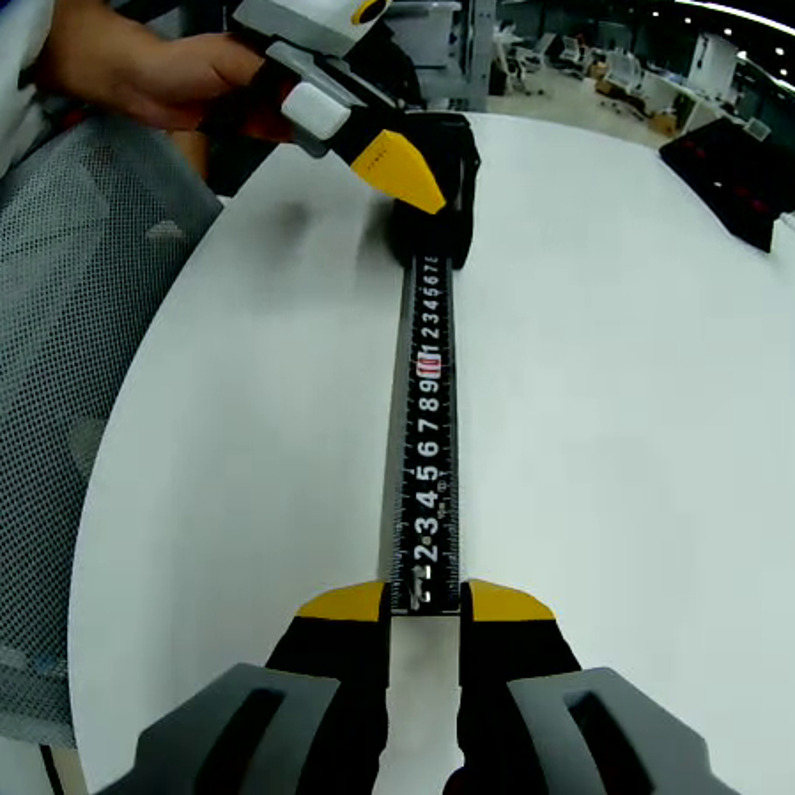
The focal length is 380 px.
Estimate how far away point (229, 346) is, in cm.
18.9
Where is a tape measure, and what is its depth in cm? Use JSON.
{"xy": [427, 528], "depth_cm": 12.0}
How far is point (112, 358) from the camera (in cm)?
19.9
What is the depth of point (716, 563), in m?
0.131
